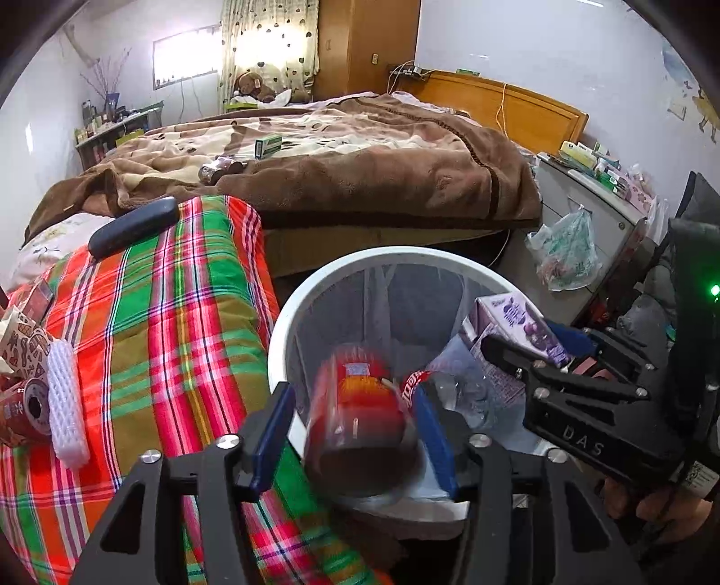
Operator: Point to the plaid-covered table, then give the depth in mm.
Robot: (x=180, y=315), 191 mm
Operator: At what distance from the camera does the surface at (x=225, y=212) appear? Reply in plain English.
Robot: The estimated depth of the surface at (x=225, y=212) from the camera is 328 mm.
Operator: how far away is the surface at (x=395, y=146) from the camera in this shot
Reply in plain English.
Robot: The surface at (x=395, y=146) sits 749 mm from the camera.
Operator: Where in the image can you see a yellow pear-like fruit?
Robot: I can't find the yellow pear-like fruit in this picture.
